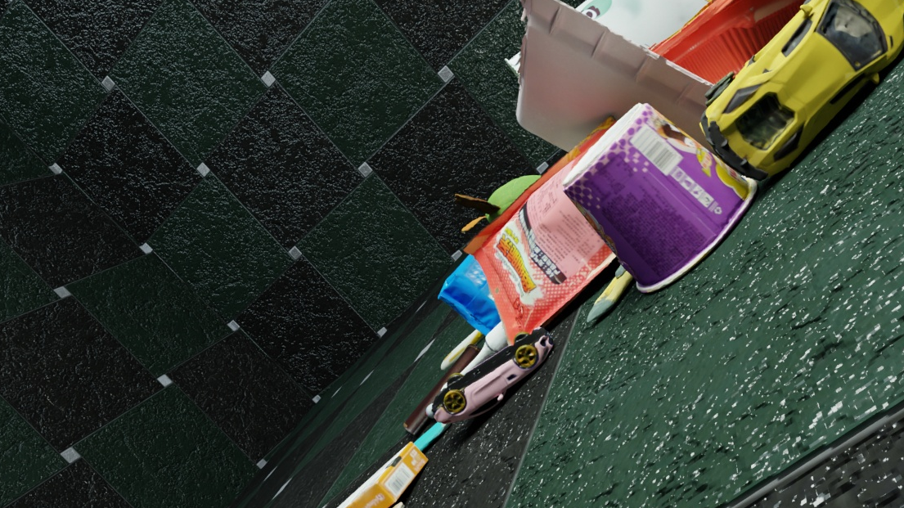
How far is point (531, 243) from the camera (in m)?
0.651
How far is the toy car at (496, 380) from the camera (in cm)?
64.4
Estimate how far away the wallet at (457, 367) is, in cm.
87.3
